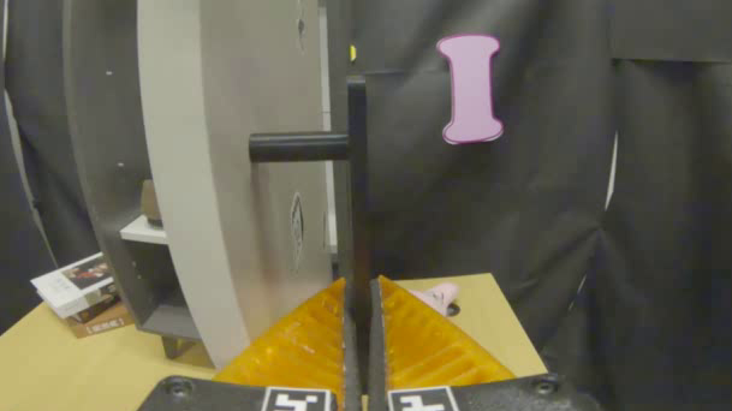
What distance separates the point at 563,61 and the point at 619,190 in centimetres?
22.0

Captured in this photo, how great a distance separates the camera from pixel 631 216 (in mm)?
442

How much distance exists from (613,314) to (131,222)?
0.626m

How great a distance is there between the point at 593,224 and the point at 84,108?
24.07 inches

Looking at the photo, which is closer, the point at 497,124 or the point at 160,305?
the point at 160,305

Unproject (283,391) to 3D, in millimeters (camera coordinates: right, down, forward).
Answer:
(-17, 48, 74)

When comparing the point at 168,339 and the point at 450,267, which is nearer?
the point at 168,339

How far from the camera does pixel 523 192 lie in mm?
490

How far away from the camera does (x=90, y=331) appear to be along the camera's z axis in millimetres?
319

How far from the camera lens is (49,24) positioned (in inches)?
14.99

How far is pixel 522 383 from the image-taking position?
0.235 ft

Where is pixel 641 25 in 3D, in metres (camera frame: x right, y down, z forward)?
(0.344, -0.226, 0.332)

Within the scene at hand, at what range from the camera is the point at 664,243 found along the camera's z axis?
0.387 metres

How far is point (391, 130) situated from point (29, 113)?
57.8 centimetres

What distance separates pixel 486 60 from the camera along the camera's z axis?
41.6 cm

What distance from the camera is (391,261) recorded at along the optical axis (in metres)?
0.533

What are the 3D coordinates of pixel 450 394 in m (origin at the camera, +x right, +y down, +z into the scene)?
(0.017, 0.047, 0.072)

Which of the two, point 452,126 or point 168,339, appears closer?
point 168,339

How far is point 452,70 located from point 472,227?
9.44 inches

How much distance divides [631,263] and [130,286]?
0.586 meters

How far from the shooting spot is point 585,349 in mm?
539
